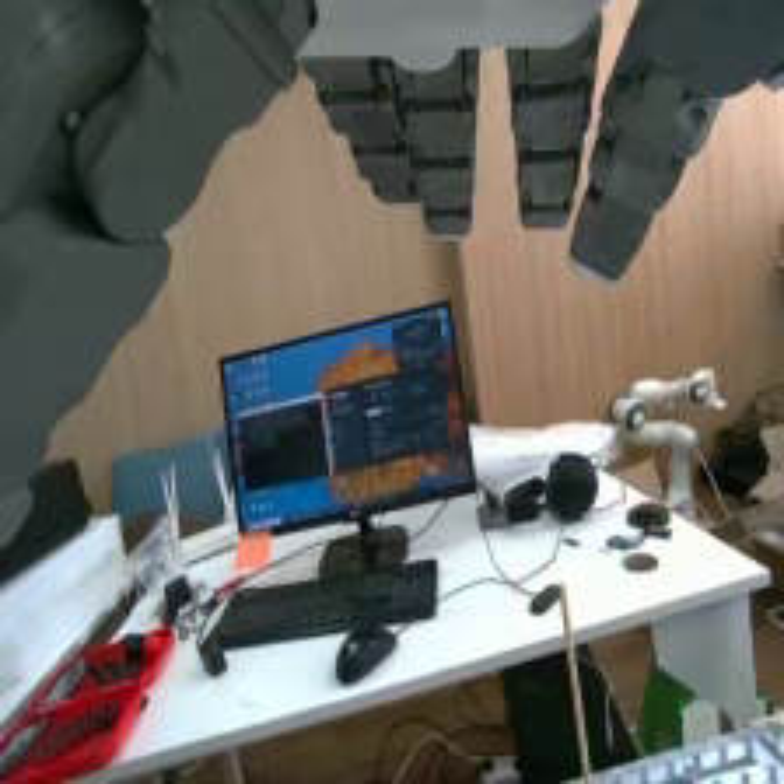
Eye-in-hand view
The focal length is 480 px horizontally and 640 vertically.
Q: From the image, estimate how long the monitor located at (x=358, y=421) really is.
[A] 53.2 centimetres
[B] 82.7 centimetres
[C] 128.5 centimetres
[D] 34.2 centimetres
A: [A] 53.2 centimetres
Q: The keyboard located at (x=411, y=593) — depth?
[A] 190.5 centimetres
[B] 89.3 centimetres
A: [B] 89.3 centimetres
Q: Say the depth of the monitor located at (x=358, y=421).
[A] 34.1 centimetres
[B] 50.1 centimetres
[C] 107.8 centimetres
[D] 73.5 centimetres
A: [C] 107.8 centimetres
